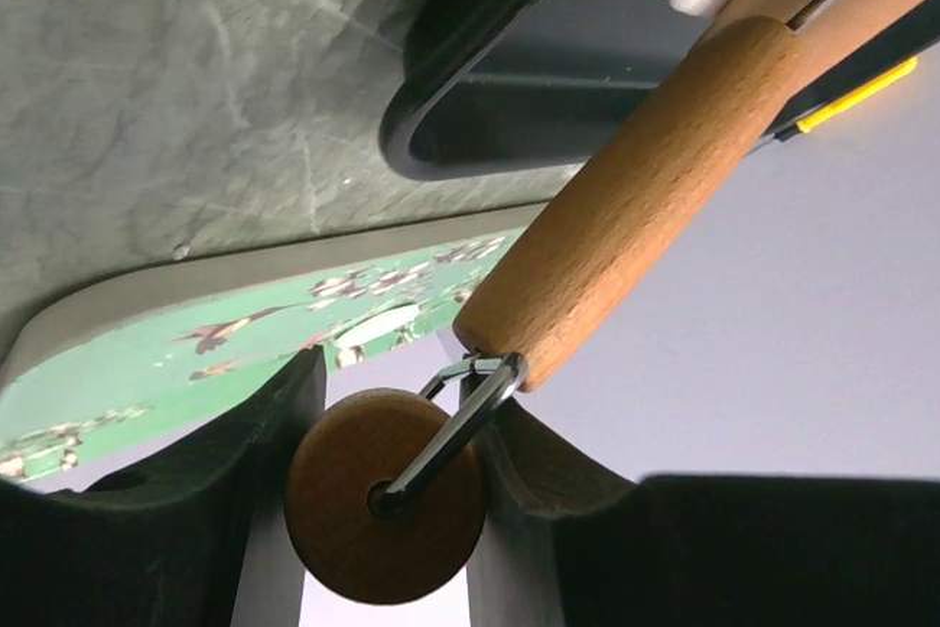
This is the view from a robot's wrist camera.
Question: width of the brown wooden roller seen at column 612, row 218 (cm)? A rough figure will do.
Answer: approx. 2 centimetres

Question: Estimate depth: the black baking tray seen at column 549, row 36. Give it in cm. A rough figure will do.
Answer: approx. 18 centimetres

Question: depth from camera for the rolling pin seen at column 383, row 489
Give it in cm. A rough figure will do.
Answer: approx. 10 centimetres

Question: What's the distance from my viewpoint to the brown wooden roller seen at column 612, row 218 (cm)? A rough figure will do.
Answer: approx. 12 centimetres

